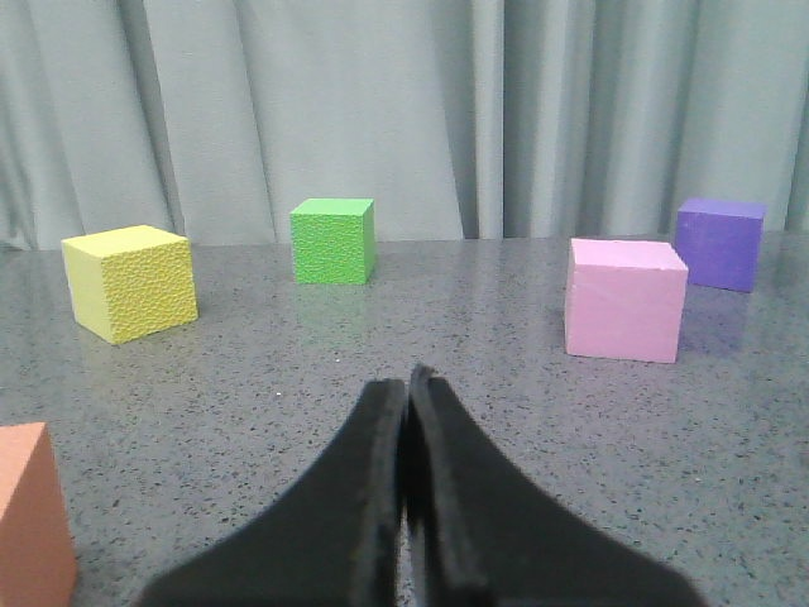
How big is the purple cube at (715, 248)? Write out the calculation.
Actual size ≈ 7.1 cm
Edge pixels: (710, 285), (723, 201)
Size in pixels = √((723 − 710)² + (285 − 201)²) = 85 px
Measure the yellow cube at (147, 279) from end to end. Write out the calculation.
Actual size ≈ 8.1 cm
Edge pixels: (71, 294), (191, 272)
Size in pixels = √((191 − 71)² + (294 − 272)²) = 122 px
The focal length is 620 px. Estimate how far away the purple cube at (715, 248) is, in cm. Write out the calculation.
Depth = focal length × actual size ÷ size in pixels = 620 × 7.1 ÷ 85 = 51.8 cm
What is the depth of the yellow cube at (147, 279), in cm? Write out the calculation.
Depth = focal length × actual size ÷ size in pixels = 620 × 8.1 ÷ 122 = 41.2 cm
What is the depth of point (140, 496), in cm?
26.0
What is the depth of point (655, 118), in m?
0.64
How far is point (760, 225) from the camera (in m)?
0.47
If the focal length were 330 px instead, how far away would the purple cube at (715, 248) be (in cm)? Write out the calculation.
Depth = focal length × actual size ÷ size in pixels = 330 × 7.1 ÷ 85 = 27.6 cm
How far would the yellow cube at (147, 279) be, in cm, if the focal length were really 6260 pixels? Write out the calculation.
Depth = focal length × actual size ÷ size in pixels = 6260 × 8.1 ÷ 122 = 415.6 cm
